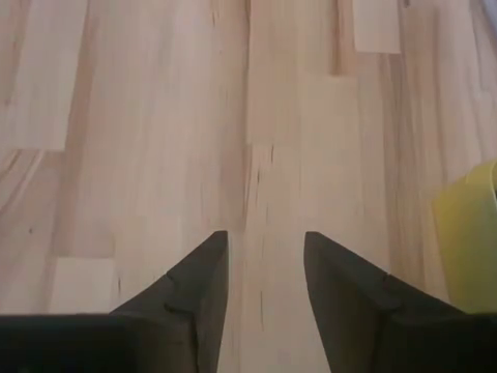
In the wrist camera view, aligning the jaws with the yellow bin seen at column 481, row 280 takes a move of 14.5 centimetres right and 7.4 centimetres down.
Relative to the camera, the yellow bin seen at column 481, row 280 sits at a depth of 21.3 centimetres.
